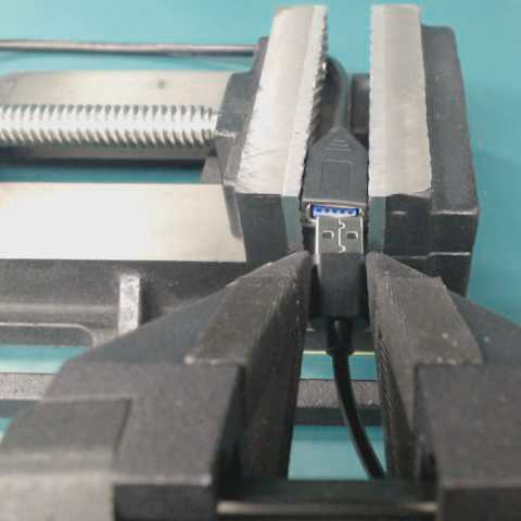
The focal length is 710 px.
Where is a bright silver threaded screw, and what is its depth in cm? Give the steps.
Pixel: (27, 125)
Edges: (108, 105), (108, 147)
Apparent size = 147 - 105 = 42 px
Real size ≈ 1.4 cm
Depth = focal length · real size / apparent size = 710 · 1.4 / 42 = 23.7 cm
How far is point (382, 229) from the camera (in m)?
0.20
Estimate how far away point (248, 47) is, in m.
0.36
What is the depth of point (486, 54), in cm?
38.3
